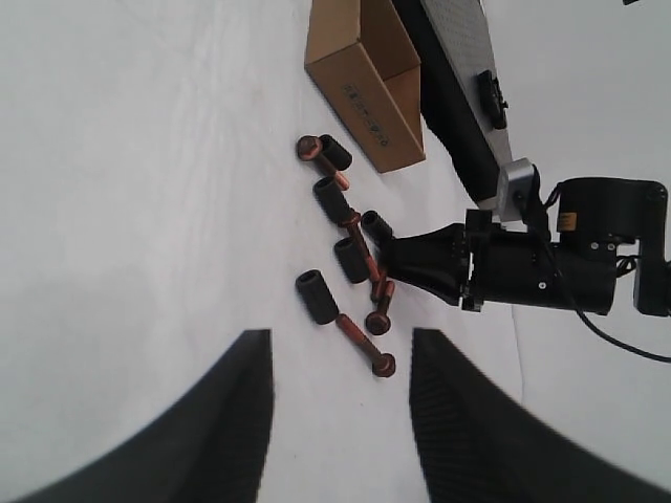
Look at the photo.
Looking at this photo, what's the depth of the surface at column 488, row 265, in centimetres? Return JSON.
Answer:
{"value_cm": 39.4}
The surface at column 654, row 412 is how far from the camera, in centimetres? Return JSON.
Answer:
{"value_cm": 76.7}
Depth to the surface at column 196, row 219, please. Measure in centimetres. Return JSON.
Answer:
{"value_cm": 26.6}
Can you tell how far the surface at column 394, row 83 is from the camera, in centimetres? Return JSON.
Answer:
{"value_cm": 59.5}
